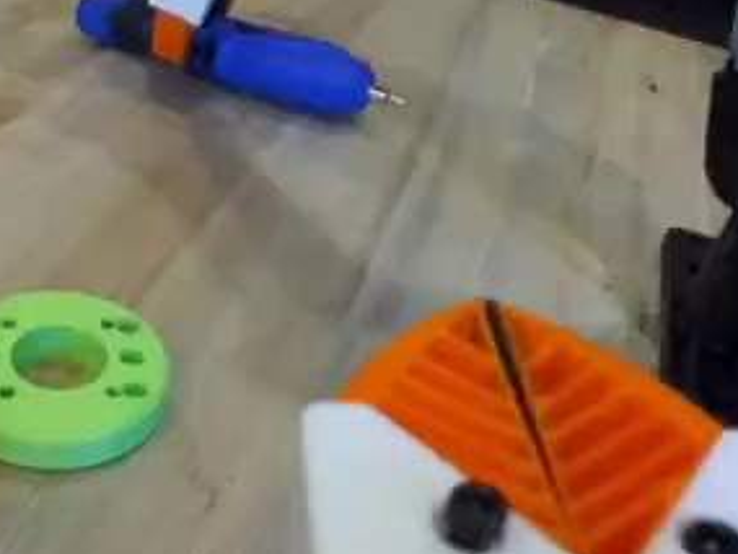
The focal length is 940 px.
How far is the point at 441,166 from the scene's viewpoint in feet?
2.011

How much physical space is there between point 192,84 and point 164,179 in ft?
0.419

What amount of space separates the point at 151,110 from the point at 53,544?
13.22 inches

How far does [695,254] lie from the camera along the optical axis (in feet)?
1.855

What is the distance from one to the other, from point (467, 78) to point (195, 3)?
0.807 feet

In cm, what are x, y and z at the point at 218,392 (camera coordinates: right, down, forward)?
(-6.4, 4.9, 39.8)

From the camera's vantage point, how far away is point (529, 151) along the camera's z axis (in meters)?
0.659

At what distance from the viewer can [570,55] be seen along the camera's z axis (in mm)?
828

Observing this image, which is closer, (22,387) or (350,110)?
(22,387)

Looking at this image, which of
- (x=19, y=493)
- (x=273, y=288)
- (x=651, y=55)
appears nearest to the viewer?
(x=19, y=493)

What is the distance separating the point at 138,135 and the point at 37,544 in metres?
0.300

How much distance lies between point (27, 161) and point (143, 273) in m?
0.115

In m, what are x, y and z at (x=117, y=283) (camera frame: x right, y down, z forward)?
(-0.120, 0.003, 0.441)

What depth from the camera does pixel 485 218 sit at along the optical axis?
0.573 meters

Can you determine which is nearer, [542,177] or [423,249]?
[423,249]

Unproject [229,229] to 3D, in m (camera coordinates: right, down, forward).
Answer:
(-0.075, -0.026, 0.499)

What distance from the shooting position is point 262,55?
0.605m

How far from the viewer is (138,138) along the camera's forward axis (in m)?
0.555

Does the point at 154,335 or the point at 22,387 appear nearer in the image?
the point at 22,387

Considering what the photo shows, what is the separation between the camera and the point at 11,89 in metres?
0.566

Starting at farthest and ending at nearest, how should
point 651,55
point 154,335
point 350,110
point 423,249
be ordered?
point 651,55 > point 350,110 > point 423,249 > point 154,335

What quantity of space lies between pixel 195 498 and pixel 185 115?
1.012ft

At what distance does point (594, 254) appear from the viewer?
0.565 m
